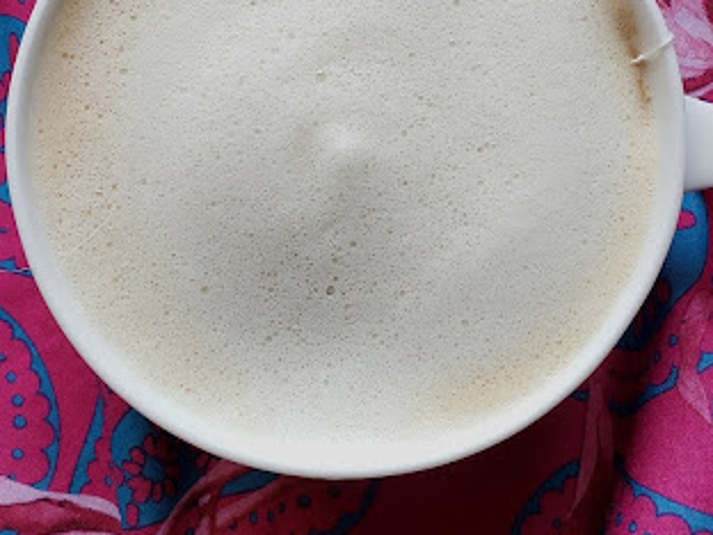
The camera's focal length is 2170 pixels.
Report the depth value at the white ceramic mug located at (679, 156). [centimeters] No need to be exact. Write numbers in words. Thirty-seven centimetres
How far does the camera sit from the latte drink located at (343, 142) (centimeters)? No need to be exact. Write numbers in words. Thirty-six centimetres
